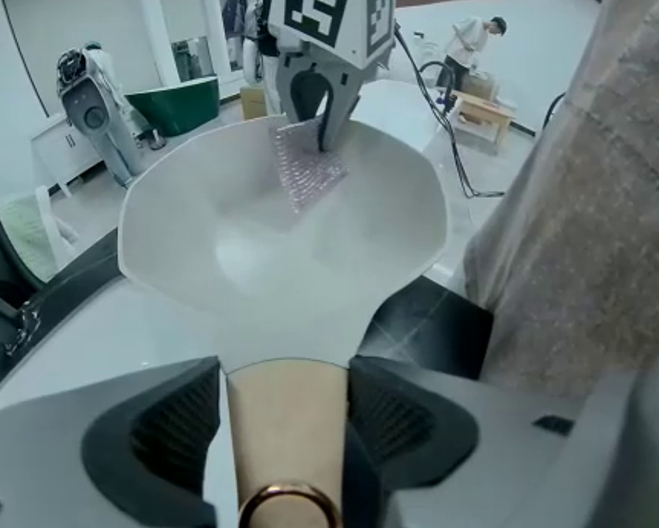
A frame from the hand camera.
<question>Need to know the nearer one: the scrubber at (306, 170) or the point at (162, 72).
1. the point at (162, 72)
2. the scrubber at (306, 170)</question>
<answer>2. the scrubber at (306, 170)</answer>
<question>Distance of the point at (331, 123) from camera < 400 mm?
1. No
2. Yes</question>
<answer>2. Yes</answer>
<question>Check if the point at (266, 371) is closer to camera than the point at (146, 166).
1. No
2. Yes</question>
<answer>2. Yes</answer>
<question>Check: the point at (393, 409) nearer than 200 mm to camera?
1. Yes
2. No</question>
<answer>1. Yes</answer>
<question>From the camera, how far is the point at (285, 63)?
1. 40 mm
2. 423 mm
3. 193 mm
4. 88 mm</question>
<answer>3. 193 mm</answer>
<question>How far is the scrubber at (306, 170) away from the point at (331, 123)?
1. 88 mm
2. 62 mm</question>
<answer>2. 62 mm</answer>
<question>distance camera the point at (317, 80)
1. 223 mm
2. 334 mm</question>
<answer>1. 223 mm</answer>
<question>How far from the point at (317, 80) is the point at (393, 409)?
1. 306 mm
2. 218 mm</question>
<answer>1. 306 mm</answer>
